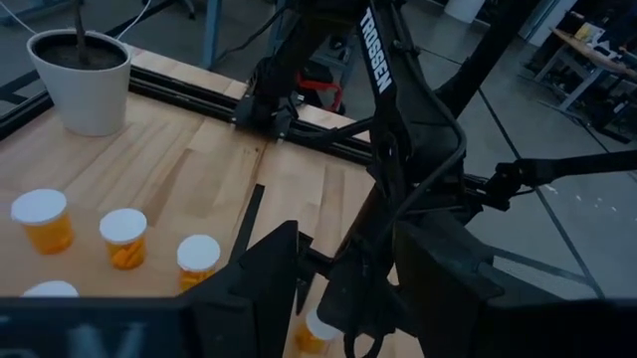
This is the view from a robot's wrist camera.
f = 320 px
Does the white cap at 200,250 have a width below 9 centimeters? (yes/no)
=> Yes
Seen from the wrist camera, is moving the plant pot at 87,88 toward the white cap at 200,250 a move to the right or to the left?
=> Right
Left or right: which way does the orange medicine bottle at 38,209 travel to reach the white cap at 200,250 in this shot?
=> Right
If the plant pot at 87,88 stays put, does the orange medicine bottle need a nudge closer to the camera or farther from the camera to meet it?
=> Farther
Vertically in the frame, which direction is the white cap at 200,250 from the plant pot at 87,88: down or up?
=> Down
